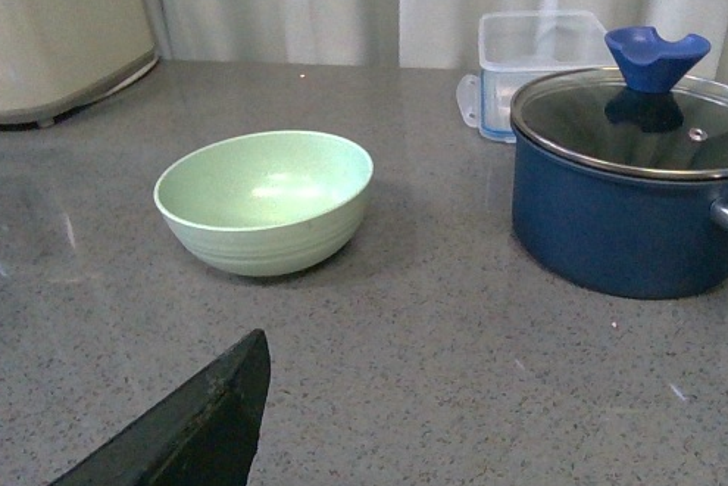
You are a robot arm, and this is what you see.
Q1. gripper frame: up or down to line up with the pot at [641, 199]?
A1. down

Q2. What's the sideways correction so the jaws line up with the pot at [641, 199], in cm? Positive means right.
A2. 9

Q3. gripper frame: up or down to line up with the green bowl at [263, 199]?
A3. down

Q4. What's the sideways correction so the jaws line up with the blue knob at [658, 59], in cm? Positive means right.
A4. 11

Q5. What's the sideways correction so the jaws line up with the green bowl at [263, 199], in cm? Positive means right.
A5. -14

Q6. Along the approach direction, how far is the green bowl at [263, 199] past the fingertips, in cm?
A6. 30

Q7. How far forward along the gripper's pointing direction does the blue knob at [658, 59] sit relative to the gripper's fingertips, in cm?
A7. 25

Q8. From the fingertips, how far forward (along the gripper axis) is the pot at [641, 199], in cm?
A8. 20

